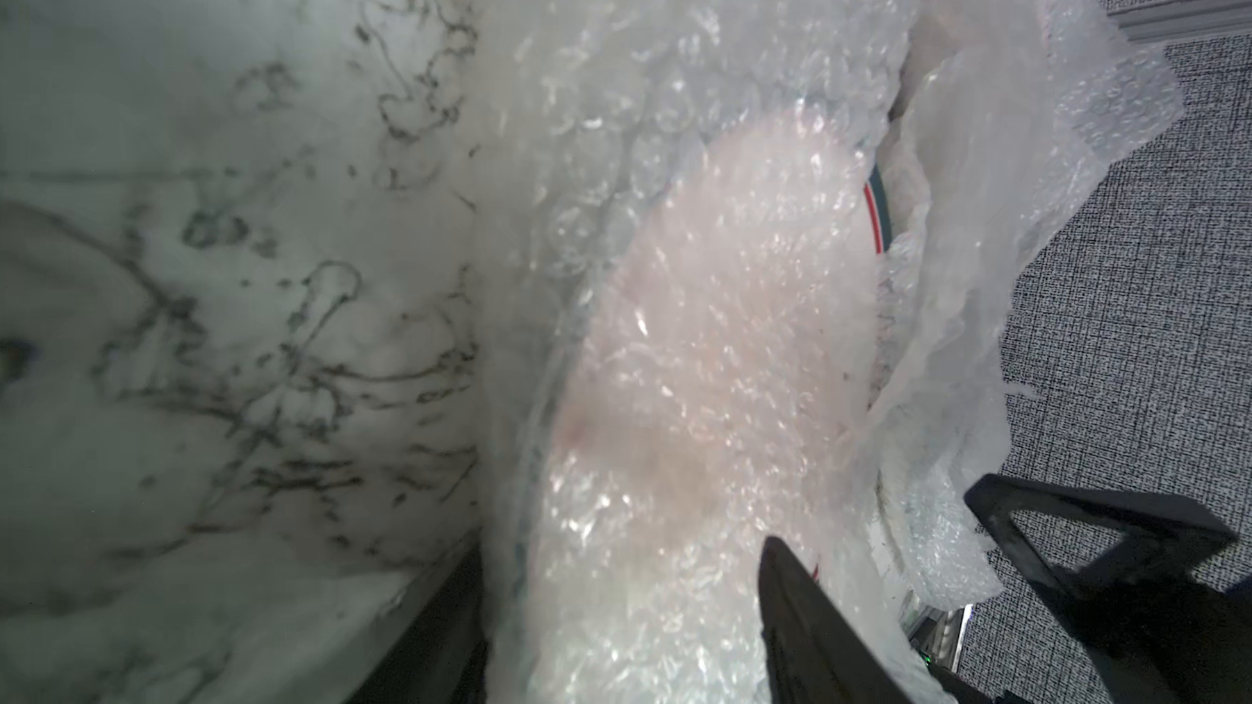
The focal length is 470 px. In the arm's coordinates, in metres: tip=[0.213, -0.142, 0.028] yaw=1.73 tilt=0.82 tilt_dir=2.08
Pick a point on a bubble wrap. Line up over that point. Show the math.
Bubble wrap: at (735, 303)
Going straight down, the gripper lands at: (608, 547)
Offset right in the picture ~ 0.041 m
Offset up in the picture ~ 0.043 m
Picture right, in the arm's axes = (cos(yaw), sin(yaw)) = (cos(1.73), sin(1.73)) = (-0.159, 0.987)
Picture up, in the arm's axes = (-sin(yaw), cos(yaw)) = (-0.987, -0.159)
Move = offset right * picture right + offset up * picture up = 0.041 * (-0.159, 0.987) + 0.043 * (-0.987, -0.159) = (-0.049, 0.034) m
Target = tip + move = (0.213, -0.142) + (-0.049, 0.034) = (0.164, -0.108) m
Distance to move = sqrt((-0.049)**2 + 0.034**2) = 0.060 m
Lined up before moving (within 0.02 m)? 0.060 >= 0.02, so no
